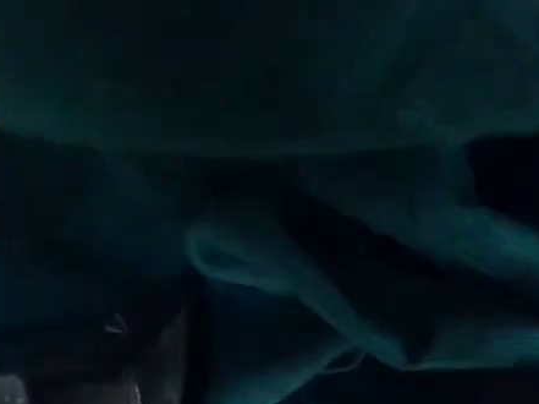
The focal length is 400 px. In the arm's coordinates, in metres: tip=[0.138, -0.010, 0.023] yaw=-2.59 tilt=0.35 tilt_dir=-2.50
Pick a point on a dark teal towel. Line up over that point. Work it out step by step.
Dark teal towel: pixel (357, 294)
Where the gripper would land: (296, 288)
Offset right in the image ≈ 0.002 m
Offset up in the image ≈ 0.012 m
Image right, in the arm's axes = (cos(yaw), sin(yaw)) = (cos(-2.59), sin(-2.59)) = (-0.852, -0.524)
Image up, in the arm's axes = (-sin(yaw), cos(yaw)) = (0.524, -0.852)
Move = offset right × image right + offset up × image up = 0.002 × (-0.852, -0.524) + 0.012 × (0.524, -0.852) = (0.005, -0.011) m
Target = tip + move = (0.138, -0.010) + (0.005, -0.011) = (0.143, -0.021) m
Length of the move = √(0.005² + (-0.011)²) = 0.012 m
Lined up before the move (within 0.02 m)? 0.012 < 0.02, so yes
